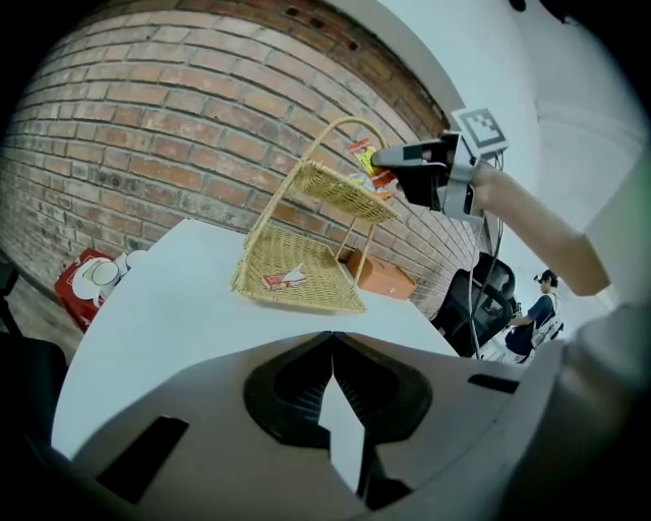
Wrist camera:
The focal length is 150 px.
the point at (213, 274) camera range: 22.9 centimetres.
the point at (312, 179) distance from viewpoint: 16.6 centimetres.
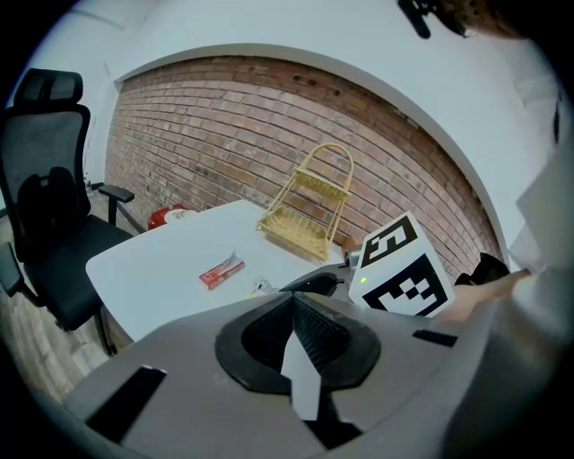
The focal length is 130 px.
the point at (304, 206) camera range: 60.1 centimetres.
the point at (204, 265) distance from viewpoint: 22.1 centimetres.
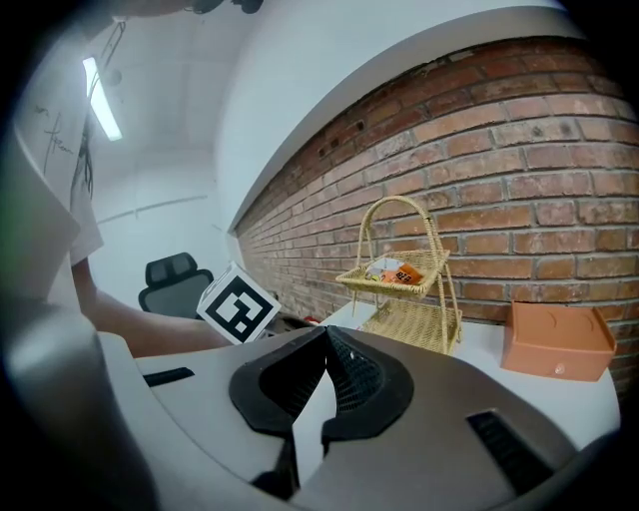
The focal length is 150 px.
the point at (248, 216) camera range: 147.9 centimetres.
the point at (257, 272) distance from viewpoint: 175.9 centimetres.
